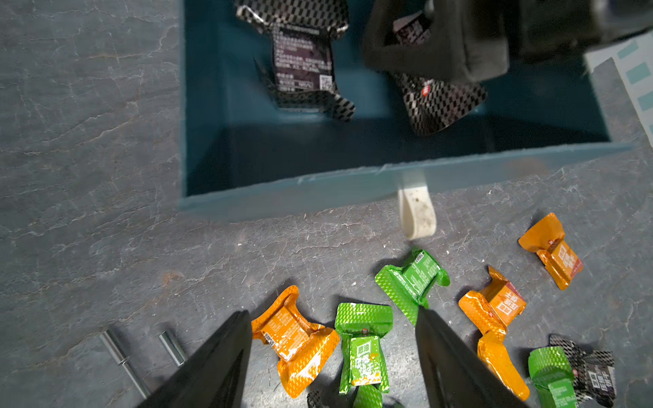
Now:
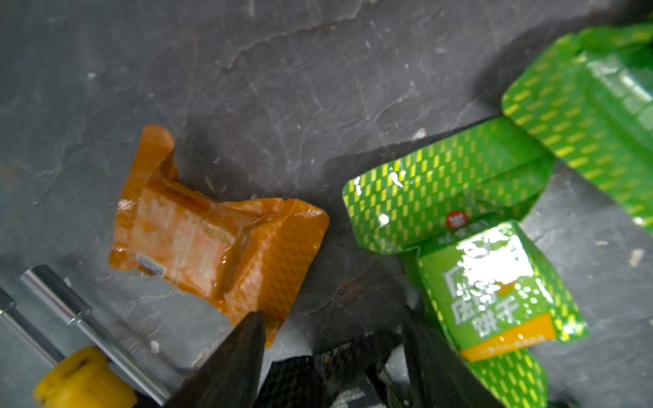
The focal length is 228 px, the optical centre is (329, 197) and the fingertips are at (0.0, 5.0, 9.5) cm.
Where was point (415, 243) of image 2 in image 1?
[351, 333]
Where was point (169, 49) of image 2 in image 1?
[276, 242]
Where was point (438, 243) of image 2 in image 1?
[357, 336]
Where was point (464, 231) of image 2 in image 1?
[366, 335]
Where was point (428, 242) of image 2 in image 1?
[355, 334]
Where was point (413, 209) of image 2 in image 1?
[353, 322]
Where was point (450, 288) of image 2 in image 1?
[357, 352]
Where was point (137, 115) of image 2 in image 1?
[254, 261]
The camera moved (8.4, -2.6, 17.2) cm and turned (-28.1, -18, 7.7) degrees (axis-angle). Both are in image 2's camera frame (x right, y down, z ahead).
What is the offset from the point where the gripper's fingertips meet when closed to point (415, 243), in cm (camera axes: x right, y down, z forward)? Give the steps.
Match in image 1: (351, 333)
Lens distortion: small, but non-square pixels can throw off triangulation
Depth by eye ≈ 8.1 cm
Right of the camera = (x - centre x) × depth / focal length = (415 - 329) × 8.1 / 228 = 3.1 cm
Down from the camera = (y - centre y) × depth / focal length = (243 - 197) × 8.1 / 228 = 1.6 cm
Offset = (right, down, depth) - fingertips = (3.1, 1.6, 8.1) - (0.0, 5.0, 9.5) = (3.1, -3.4, -1.4) cm
Between the fingers? no
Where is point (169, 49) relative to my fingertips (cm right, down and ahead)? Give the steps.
Match in image 1: (276, 242)
Lens distortion: small
Corrected for the turn = (276, 242) rotated by (28.1, 18, -7.7) degrees = (348, 129)
Disparity in x = 348 - 169 = 179 px
Pixels from centre = 348 - 329 = 19 px
Depth = (focal length × move right - pixels from centre × move ahead) / disparity = (228 × 8.4 - 19 × 17.2) / 179 = (1915.2 - 326.8) / 179 = 1588.4 / 179 = 8.9 cm
Right of the camera ≈ -6.3 cm
Down from the camera ≈ -5.4 cm
Offset = (right, down, depth) - fingertips = (-6.3, -5.4, 8.9) - (0.0, 5.0, 9.5) = (-6.3, -10.4, -0.6) cm
Between the fingers? no
